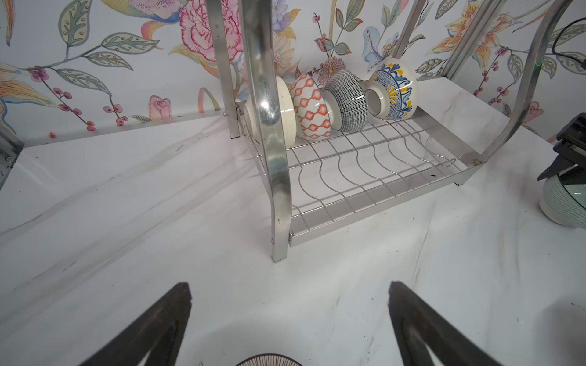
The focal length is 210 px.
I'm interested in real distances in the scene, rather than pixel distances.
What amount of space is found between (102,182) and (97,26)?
25.1cm

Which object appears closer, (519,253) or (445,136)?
(519,253)

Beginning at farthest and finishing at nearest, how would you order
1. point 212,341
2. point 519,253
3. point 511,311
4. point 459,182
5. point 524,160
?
point 524,160 → point 459,182 → point 519,253 → point 511,311 → point 212,341

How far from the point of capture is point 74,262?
27.4 cm

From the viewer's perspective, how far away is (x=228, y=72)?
1.124 ft

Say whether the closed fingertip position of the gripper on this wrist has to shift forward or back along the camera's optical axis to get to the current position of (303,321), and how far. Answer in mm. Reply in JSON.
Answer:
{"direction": "forward", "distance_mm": 158}

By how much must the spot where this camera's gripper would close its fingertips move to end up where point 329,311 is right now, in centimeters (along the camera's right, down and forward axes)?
(5.1, 10.8, 16.6)

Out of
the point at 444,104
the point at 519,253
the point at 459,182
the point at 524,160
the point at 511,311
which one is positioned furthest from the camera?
the point at 444,104

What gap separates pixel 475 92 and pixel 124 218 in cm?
100.3

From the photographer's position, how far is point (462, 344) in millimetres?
61

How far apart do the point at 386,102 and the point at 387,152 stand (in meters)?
0.099

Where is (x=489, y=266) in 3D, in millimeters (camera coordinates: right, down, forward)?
(301, 125, 310)

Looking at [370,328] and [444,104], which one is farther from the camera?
[444,104]

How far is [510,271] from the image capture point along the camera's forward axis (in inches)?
12.07

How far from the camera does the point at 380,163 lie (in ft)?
1.391

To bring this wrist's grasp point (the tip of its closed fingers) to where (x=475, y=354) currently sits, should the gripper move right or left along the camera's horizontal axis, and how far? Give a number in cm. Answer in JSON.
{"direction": "right", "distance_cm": 5.3}

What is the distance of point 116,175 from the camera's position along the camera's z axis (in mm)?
363

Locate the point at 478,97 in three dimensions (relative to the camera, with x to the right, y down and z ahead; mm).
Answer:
(627, -249, 681)

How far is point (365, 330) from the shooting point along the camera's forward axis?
0.822 feet

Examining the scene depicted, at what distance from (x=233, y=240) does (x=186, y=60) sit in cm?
37.0

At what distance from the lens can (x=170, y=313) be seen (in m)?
0.079

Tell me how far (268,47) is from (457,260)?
0.376 metres

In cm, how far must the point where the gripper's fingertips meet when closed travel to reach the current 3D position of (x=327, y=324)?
20.2

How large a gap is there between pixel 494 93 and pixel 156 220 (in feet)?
3.134

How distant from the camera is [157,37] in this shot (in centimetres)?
39.2

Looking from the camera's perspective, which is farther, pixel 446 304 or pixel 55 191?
pixel 55 191

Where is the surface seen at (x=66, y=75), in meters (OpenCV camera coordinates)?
(-0.410, -0.176, 0.377)
